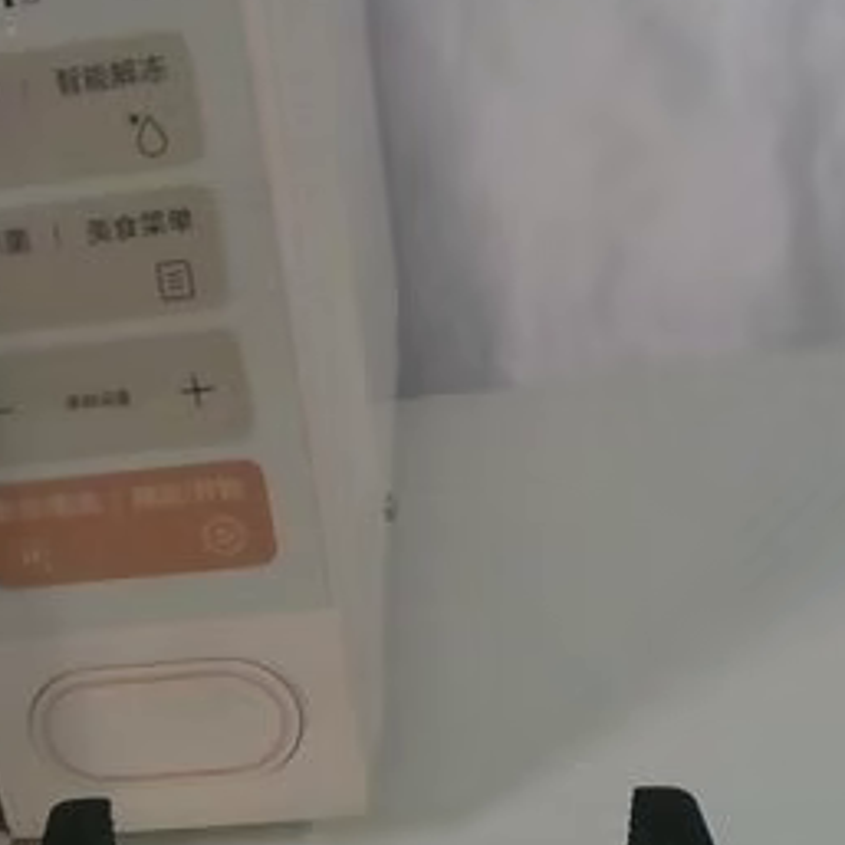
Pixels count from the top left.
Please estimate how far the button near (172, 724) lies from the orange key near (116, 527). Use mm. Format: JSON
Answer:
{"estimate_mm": 46}
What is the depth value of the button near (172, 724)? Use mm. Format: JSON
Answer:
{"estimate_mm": 267}
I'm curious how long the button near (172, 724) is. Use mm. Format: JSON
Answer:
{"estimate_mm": 56}
